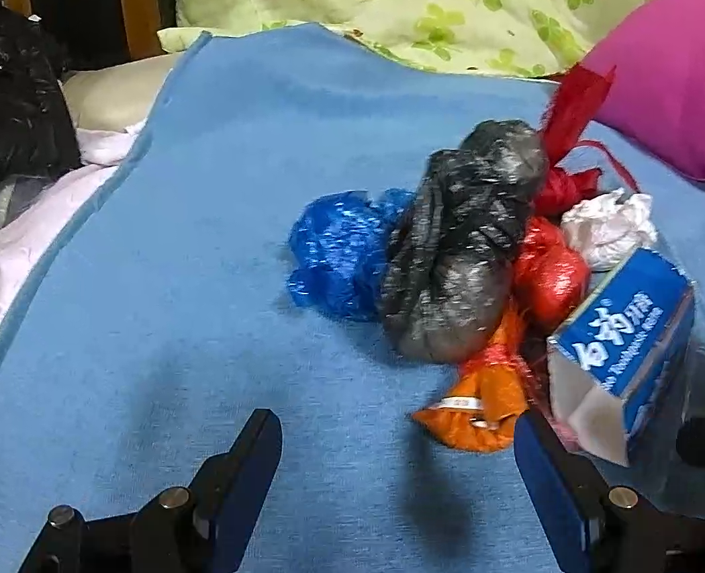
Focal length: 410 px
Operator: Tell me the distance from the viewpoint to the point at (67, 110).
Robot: 48.4 cm
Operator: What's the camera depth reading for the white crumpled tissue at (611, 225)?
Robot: 21.0 cm
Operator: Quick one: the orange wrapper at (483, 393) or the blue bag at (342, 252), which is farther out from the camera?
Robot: the blue bag
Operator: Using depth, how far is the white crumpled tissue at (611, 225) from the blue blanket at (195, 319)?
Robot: 25.7 cm
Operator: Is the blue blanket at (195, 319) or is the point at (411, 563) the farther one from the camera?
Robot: the blue blanket at (195, 319)
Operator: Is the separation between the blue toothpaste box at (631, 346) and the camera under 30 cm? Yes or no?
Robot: yes
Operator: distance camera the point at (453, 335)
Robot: 16.2 cm
